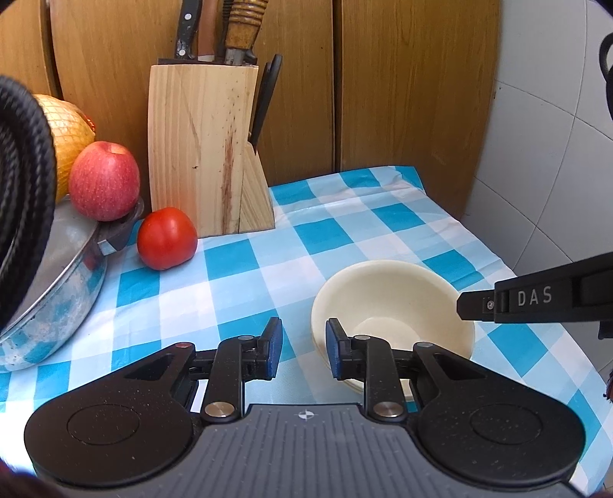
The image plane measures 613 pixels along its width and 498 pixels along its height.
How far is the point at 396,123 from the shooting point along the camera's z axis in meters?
0.43

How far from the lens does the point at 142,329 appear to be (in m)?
0.24

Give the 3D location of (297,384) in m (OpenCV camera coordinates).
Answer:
(-0.007, 0.096, 0.206)

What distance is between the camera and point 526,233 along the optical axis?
0.49 metres

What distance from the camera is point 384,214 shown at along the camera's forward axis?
14.91 inches

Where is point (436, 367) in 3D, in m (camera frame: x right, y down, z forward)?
(0.041, 0.034, 0.078)

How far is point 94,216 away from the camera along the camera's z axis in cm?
22.5

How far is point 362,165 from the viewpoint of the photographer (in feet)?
1.52

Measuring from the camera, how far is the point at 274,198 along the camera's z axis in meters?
0.41

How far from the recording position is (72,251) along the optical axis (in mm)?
279

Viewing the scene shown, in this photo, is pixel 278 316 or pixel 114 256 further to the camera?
pixel 114 256

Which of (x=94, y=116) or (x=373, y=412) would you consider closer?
(x=373, y=412)

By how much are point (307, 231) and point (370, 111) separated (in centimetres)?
22.8

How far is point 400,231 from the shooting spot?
0.35 metres

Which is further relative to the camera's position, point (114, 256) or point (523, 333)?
point (114, 256)

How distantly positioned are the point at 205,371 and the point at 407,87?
47.9cm

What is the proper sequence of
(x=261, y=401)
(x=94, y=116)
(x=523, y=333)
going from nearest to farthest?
(x=261, y=401)
(x=523, y=333)
(x=94, y=116)

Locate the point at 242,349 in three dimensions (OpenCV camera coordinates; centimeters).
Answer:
(-2.4, 3.5, 10.3)

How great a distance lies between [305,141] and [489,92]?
16.58 inches

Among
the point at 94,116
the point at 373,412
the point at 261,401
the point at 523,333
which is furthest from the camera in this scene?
the point at 94,116

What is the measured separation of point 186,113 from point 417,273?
0.27 meters

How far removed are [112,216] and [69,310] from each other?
0.337 ft

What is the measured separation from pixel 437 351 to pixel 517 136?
598 mm
